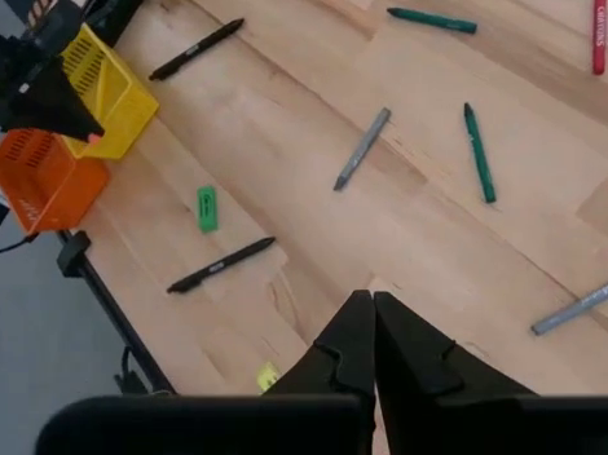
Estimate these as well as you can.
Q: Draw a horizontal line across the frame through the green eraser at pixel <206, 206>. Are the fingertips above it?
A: no
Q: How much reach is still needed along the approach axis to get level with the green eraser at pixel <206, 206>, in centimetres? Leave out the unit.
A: 34.3
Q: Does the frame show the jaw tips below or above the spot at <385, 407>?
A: above
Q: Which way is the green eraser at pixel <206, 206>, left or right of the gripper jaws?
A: left
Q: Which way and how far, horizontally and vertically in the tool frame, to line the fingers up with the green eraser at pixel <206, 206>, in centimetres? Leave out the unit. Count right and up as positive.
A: -15.2, -7.5
